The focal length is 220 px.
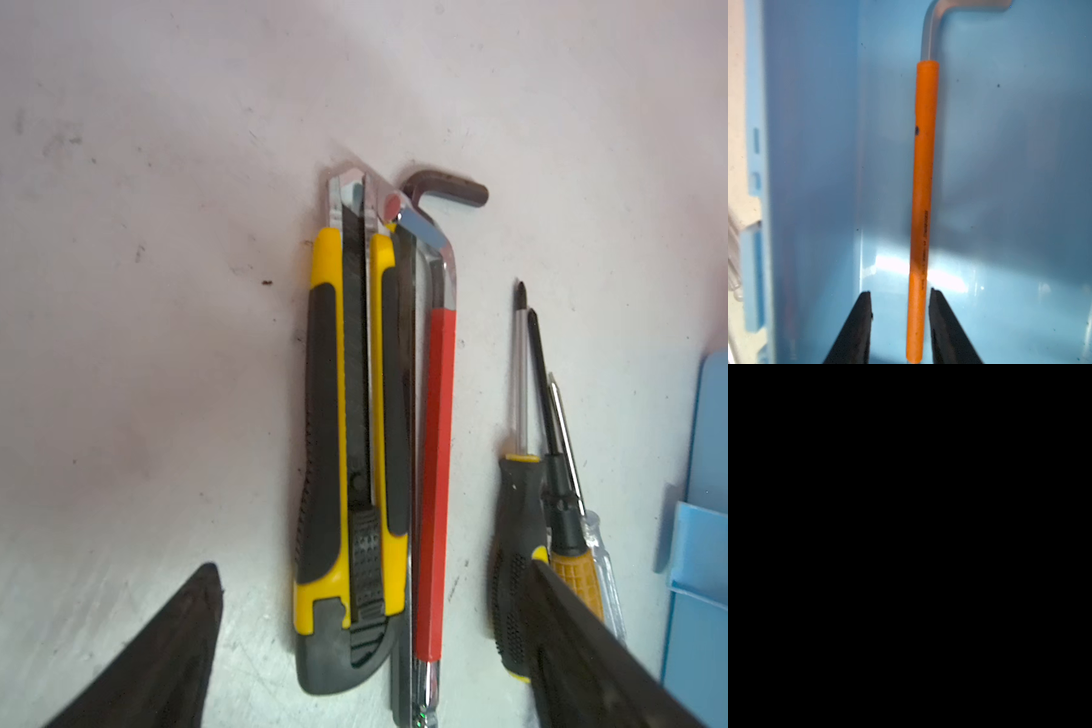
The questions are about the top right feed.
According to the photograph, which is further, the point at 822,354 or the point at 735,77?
the point at 735,77

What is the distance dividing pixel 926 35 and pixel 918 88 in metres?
0.03

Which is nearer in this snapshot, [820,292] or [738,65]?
[820,292]

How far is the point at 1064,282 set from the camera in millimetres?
126

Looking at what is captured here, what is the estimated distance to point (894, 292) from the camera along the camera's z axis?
0.450ft

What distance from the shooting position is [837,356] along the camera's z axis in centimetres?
6.1

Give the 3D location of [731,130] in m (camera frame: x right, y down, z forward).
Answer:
(-0.117, -0.032, 0.135)

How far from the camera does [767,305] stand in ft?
0.22

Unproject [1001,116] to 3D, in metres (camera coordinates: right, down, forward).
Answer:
(0.047, -0.032, 0.117)

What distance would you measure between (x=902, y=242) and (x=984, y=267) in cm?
4.9

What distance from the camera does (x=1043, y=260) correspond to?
12.6 cm

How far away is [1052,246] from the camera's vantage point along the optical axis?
4.88 inches

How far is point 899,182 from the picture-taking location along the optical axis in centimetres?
12.7

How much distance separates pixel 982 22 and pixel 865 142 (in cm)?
8.4

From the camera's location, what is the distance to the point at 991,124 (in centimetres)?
11.8

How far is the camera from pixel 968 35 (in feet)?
0.37

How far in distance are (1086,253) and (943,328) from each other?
9.8 centimetres

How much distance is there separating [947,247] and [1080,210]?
7.2 cm

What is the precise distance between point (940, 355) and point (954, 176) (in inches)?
3.01

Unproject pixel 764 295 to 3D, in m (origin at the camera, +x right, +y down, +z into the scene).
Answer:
(-0.046, 0.033, 0.067)
